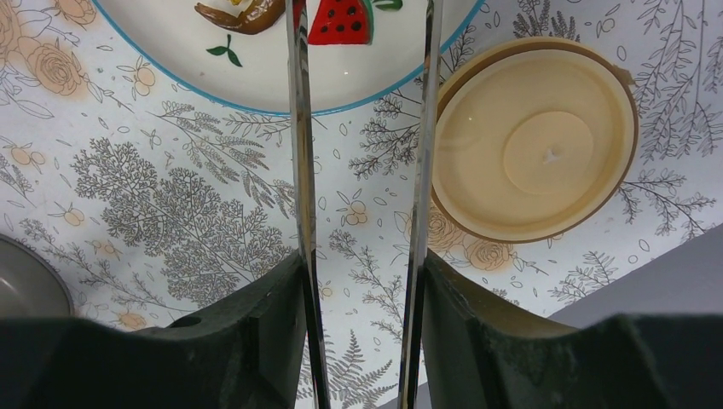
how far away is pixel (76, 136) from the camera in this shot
Estimated at 22.3 centimetres.

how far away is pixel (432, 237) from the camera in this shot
Estimated at 24.0 centimetres.

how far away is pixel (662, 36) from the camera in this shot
Estimated at 18.2 centimetres.

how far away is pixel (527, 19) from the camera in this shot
Estimated at 18.2 centimetres.

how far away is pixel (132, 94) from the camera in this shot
Estimated at 21.0 centimetres.

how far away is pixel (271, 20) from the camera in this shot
Estimated at 17.8 centimetres.

